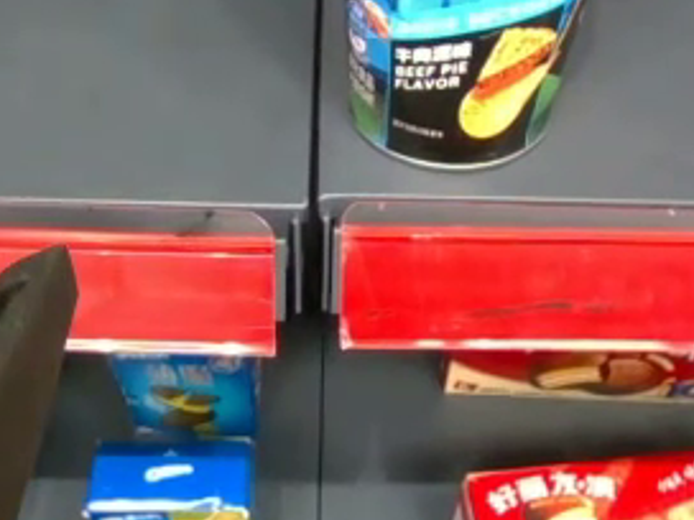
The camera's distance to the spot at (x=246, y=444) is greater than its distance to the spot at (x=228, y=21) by 191 mm.
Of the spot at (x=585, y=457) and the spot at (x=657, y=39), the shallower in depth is the spot at (x=657, y=39).
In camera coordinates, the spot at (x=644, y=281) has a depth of 247 mm.
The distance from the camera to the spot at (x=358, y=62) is 244 mm.
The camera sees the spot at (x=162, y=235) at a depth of 244 mm.
